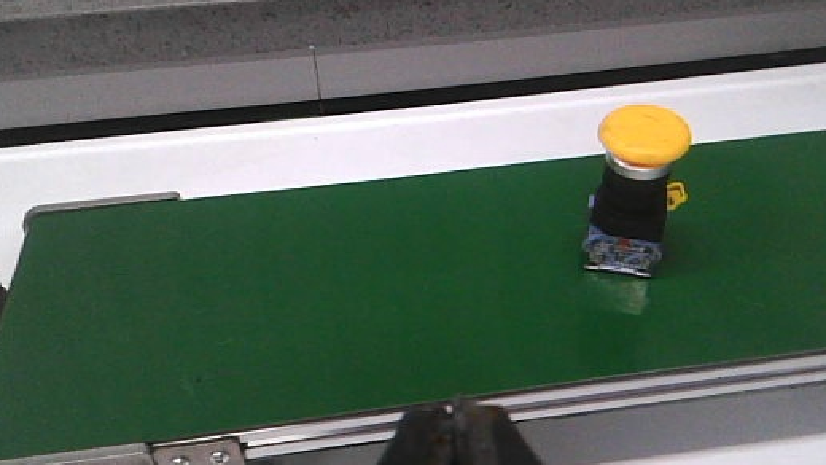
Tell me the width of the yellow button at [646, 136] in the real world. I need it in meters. Just about 0.038 m.
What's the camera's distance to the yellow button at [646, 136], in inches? 13.0 in, roughly.
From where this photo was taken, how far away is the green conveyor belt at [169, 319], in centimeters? About 35.6 cm from the camera.
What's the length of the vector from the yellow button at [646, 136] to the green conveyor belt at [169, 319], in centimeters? Estimated: 22.6 cm.
